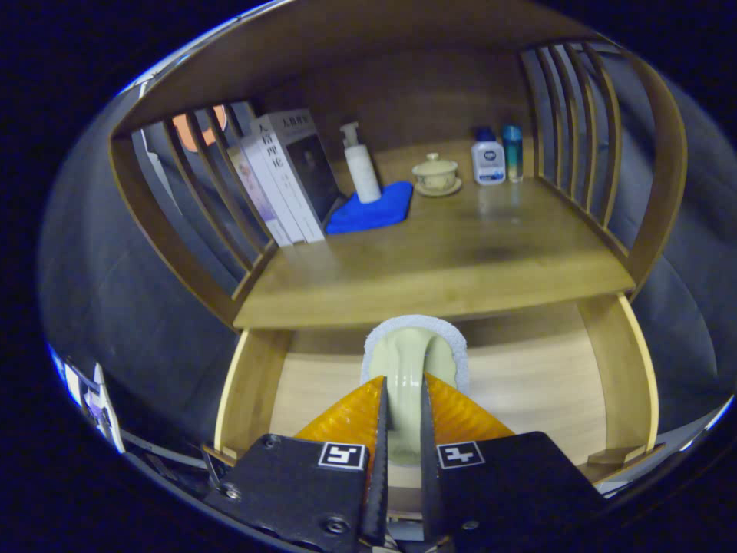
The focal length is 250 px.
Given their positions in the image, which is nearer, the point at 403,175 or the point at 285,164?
the point at 285,164

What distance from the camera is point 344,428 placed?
8.1 cm

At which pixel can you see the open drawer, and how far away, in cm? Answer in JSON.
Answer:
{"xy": [546, 392], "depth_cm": 21.6}

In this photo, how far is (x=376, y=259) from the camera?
0.336m

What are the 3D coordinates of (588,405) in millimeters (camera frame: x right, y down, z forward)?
(268, 192, 171)

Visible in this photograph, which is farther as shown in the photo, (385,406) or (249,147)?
(249,147)

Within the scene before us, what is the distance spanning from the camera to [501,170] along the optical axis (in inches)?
14.67

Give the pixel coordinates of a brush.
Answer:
(411,361)

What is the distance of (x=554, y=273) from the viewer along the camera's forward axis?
0.214m

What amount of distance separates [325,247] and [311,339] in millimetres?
183

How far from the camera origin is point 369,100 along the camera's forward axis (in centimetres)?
35.1

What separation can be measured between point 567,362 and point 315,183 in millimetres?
528

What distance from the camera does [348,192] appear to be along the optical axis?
523 mm

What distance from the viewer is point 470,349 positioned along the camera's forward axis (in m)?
0.309

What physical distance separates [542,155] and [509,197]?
0.145 m

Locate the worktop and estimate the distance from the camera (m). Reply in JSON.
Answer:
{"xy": [461, 261], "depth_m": 0.278}

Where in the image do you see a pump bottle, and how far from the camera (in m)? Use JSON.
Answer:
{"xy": [360, 164], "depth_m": 0.419}

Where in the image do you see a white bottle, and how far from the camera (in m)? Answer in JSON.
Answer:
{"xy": [487, 159], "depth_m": 0.363}

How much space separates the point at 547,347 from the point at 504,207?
255 mm

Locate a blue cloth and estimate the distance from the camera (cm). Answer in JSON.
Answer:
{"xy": [373, 211], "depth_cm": 41.3}

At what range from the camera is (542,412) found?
199 millimetres

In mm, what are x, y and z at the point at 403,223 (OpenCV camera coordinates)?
(54, -98, 385)

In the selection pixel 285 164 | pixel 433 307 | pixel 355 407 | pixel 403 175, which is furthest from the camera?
pixel 403 175
